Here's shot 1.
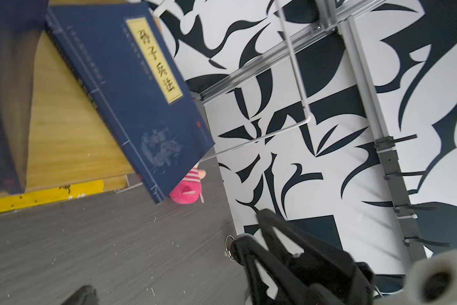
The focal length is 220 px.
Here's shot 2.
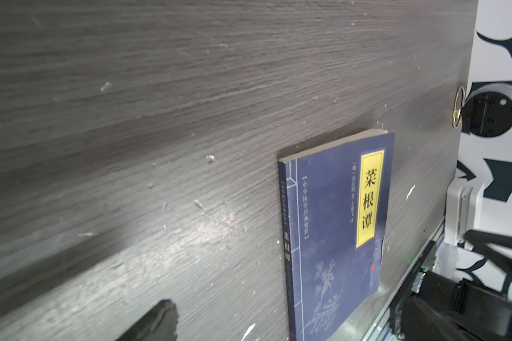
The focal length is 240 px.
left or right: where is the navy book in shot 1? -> Left
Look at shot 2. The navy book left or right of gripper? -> Right
